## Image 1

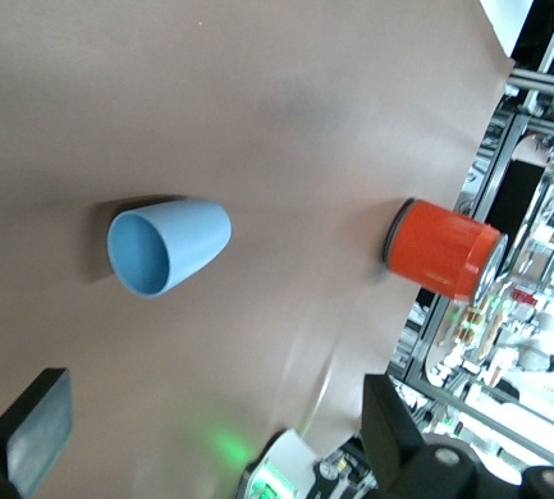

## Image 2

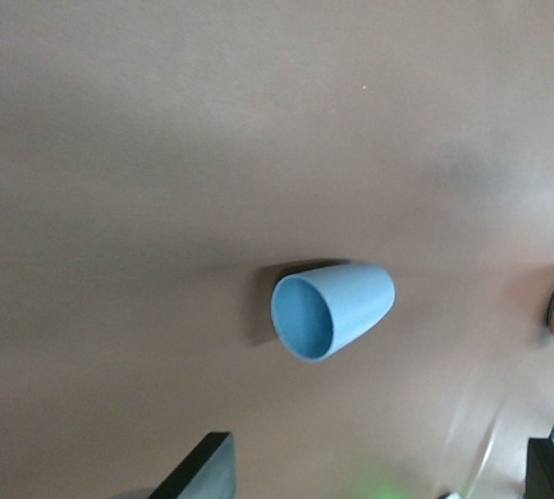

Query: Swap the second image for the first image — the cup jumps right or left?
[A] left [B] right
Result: A
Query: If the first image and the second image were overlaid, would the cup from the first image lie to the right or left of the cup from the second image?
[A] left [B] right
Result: A
